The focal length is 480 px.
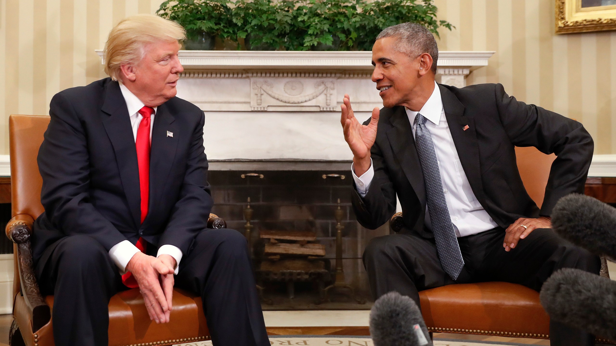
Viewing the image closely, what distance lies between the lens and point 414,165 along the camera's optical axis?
5.84ft

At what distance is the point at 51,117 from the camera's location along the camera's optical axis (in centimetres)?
169

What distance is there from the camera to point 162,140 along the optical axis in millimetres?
1693

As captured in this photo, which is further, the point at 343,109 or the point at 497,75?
the point at 497,75

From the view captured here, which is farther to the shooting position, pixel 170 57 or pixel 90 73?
pixel 90 73

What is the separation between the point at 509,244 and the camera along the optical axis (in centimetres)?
160

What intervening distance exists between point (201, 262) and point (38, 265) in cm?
53

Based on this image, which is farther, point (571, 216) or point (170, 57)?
point (170, 57)

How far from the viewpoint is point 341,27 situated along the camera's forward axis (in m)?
3.03

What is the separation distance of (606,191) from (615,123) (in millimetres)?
567

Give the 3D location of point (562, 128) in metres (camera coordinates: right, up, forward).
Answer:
(0.93, 0.16, 1.76)

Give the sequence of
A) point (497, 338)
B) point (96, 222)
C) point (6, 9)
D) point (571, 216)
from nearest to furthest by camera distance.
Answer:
point (571, 216) < point (96, 222) < point (497, 338) < point (6, 9)

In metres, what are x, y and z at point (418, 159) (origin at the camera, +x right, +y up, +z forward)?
(0.41, 0.05, 1.80)

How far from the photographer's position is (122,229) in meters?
1.63

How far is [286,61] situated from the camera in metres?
3.03

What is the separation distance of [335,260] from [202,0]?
77.6 inches

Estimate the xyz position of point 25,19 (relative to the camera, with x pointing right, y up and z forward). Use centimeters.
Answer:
(-188, 102, 321)

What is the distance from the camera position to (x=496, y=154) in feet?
5.85

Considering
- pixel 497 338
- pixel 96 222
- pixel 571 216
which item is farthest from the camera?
pixel 497 338

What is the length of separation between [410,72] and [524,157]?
64 cm

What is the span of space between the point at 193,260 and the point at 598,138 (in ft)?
9.49

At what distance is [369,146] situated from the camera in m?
1.69

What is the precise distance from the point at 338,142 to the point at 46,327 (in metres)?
2.28
